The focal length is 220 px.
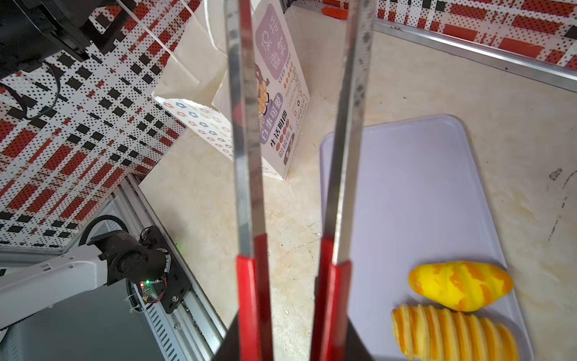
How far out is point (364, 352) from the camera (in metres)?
0.062

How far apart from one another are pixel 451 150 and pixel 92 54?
2.517 feet

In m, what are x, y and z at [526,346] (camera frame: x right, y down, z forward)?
(0.317, 0.207, 0.306)

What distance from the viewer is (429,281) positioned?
337 millimetres

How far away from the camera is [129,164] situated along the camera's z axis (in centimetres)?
67.9

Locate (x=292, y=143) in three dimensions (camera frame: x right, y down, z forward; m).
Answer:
(0.010, -0.079, 0.500)

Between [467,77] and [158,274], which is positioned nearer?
[467,77]

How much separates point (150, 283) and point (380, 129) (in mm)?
604

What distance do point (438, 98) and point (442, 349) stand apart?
40.3 cm

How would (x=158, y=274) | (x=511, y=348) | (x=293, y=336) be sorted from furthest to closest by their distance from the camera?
(x=158, y=274) → (x=293, y=336) → (x=511, y=348)

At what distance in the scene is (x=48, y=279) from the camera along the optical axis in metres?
0.338

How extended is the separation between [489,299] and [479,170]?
19.2 cm

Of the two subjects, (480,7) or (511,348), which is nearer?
(511,348)

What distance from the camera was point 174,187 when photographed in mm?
611

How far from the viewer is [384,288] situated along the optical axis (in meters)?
0.379

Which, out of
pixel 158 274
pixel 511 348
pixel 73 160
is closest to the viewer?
pixel 511 348

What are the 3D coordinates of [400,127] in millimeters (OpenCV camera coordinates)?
(228, -102, 452)

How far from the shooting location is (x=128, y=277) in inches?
17.22

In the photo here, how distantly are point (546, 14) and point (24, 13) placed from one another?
2.427 feet

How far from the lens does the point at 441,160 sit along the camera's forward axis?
1.339ft

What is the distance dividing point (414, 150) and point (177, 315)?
1.891 feet

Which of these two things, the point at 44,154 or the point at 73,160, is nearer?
the point at 44,154

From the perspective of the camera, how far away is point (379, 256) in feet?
1.297
